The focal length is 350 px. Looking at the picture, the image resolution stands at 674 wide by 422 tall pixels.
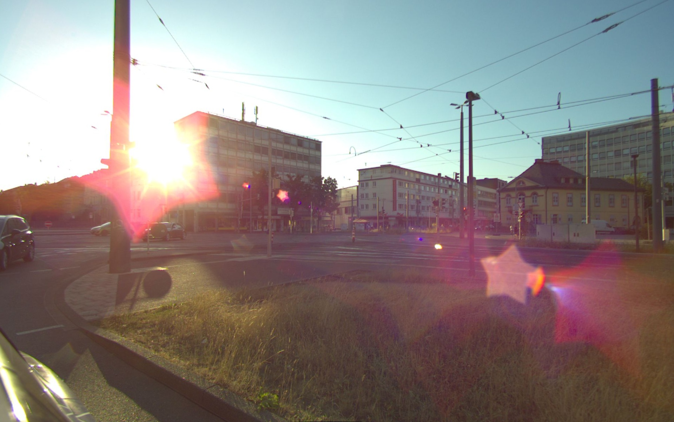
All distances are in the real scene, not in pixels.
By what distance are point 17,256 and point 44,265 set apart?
2.56ft

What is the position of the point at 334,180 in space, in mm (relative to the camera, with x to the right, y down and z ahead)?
(538, -5899, 73259)

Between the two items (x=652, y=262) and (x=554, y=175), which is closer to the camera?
(x=652, y=262)

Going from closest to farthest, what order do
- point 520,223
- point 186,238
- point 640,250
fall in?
point 640,250
point 186,238
point 520,223

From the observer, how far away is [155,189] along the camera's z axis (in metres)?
76.4

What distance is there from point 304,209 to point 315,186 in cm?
549

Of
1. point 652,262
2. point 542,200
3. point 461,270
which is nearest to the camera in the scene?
point 461,270

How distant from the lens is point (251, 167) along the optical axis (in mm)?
65647

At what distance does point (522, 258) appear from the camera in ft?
45.4

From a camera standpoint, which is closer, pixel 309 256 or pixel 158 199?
pixel 309 256

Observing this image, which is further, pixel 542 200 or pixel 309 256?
pixel 542 200

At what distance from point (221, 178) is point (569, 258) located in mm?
55568

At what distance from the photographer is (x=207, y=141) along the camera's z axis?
59321 millimetres

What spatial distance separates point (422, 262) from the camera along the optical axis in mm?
11829

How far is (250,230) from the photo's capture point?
65.5 meters

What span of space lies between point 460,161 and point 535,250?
21.4 metres

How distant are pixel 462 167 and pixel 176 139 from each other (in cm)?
5015

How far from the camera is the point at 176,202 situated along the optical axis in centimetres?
6277

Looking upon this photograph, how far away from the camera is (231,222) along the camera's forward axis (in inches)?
2451

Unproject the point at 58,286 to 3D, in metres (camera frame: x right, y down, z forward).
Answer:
(-6.13, 1.66, 7.84)

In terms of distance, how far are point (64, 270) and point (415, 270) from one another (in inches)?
408

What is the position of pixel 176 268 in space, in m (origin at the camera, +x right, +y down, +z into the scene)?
(-4.62, 1.69, 10.39)

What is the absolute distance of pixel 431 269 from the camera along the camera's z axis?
9994 millimetres
